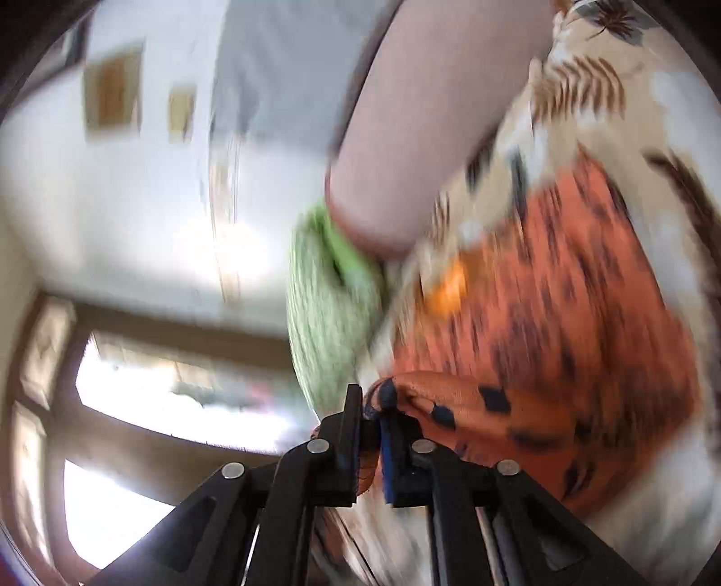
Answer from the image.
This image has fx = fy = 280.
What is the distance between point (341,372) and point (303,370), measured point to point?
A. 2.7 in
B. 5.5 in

B

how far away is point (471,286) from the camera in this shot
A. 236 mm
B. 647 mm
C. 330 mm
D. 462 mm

C

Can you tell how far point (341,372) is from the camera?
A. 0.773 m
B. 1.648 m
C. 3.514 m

A

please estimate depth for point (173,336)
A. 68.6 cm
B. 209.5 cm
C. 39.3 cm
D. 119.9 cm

D

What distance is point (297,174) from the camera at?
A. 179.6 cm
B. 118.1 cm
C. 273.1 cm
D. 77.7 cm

D

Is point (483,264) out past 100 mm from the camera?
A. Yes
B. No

A

